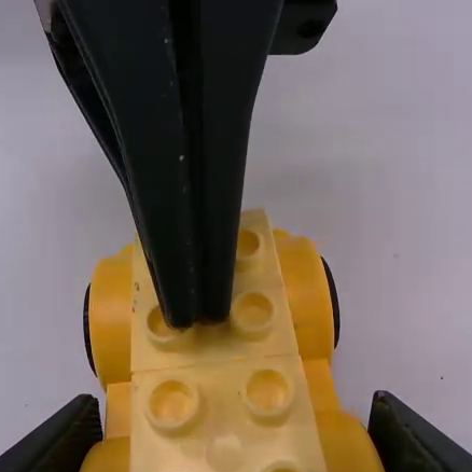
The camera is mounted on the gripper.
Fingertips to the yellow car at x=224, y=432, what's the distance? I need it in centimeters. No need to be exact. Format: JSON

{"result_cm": 2}

